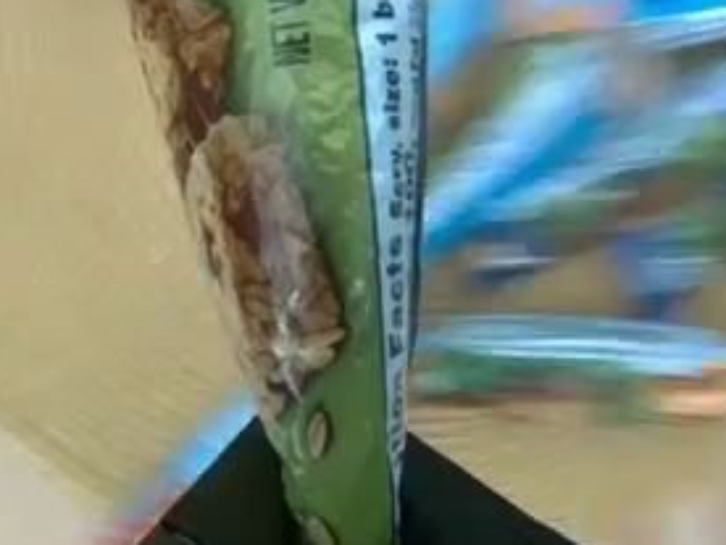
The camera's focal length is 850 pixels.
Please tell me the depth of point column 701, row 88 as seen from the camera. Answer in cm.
About 27 cm
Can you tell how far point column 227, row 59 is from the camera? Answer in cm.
About 8 cm
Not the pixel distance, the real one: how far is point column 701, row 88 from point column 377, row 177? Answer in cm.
About 22 cm
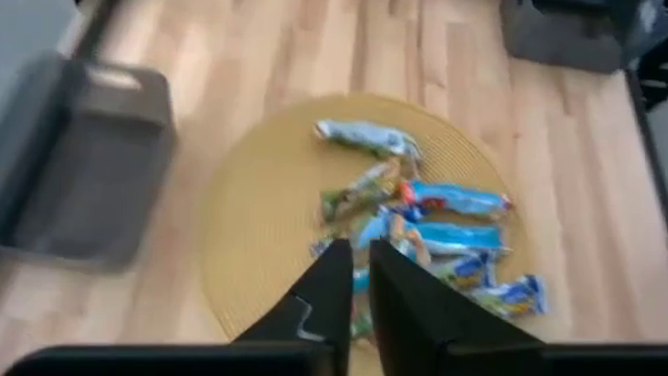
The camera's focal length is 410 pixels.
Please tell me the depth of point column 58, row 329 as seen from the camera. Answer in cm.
About 36 cm
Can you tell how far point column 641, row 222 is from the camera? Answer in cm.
About 51 cm
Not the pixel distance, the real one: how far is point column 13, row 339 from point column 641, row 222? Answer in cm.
About 68 cm
